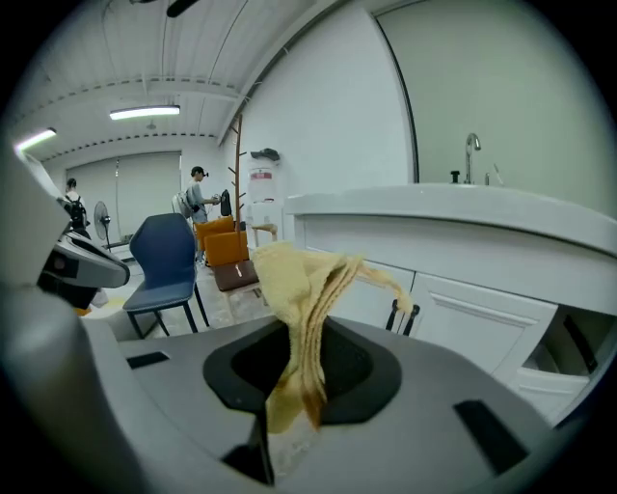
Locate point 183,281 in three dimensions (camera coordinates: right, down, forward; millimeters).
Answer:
(-724, 219, 682)

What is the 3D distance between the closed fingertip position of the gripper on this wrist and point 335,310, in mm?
329

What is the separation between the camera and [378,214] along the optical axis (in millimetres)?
245

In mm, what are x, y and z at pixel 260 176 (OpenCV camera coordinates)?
(-434, -623, 1235)

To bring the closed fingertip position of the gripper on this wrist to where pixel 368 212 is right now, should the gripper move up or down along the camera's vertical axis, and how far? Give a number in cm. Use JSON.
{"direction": "up", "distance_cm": 10.8}

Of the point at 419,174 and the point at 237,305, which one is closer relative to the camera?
the point at 419,174

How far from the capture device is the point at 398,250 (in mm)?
245

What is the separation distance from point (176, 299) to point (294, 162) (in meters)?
1.230

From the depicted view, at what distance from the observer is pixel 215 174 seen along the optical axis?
10.769 ft

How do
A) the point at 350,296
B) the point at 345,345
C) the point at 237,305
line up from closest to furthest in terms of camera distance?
the point at 345,345
the point at 350,296
the point at 237,305

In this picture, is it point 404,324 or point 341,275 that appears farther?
point 404,324

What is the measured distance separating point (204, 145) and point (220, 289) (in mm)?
4306

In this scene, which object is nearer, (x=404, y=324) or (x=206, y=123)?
(x=404, y=324)

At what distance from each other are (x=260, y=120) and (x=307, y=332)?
2246 millimetres

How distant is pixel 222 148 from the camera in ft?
10.335

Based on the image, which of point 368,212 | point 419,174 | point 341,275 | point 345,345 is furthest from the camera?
point 419,174

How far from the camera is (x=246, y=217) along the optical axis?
4.418ft

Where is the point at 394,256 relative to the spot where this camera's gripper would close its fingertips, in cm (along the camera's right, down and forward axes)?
(17.2, -2.9, 14.6)

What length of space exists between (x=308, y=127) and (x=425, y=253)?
46.50 inches

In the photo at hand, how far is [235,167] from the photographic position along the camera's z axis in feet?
3.782

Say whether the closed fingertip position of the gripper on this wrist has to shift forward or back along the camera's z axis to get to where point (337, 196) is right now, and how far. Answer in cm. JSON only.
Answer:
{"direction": "forward", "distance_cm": 17.5}

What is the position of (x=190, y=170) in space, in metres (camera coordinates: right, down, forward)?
(-2.982, -1.866, 2.863)

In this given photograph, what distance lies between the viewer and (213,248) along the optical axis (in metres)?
1.621

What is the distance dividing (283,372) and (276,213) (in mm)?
1328

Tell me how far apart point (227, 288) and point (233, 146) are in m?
2.963

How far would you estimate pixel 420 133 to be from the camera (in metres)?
0.558

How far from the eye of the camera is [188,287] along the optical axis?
63.0 cm
